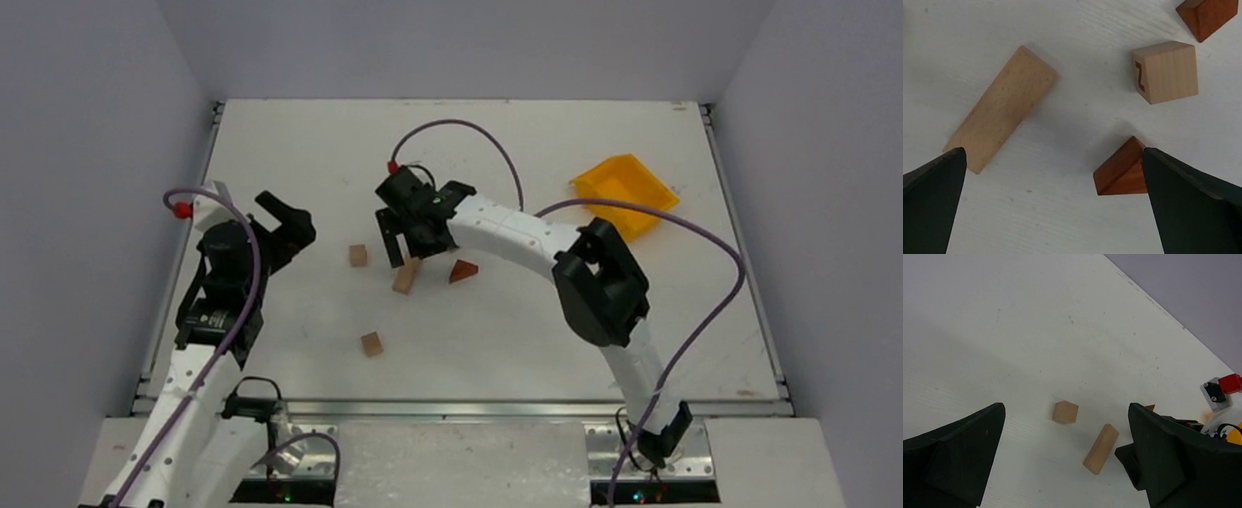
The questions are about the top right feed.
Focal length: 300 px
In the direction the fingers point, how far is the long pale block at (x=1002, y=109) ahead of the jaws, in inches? about 1.9 inches
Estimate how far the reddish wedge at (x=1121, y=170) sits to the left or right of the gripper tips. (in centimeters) right 4.2 centimeters
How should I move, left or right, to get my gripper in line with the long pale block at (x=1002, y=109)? left
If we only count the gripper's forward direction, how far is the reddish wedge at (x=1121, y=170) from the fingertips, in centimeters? about 1.3 centimeters
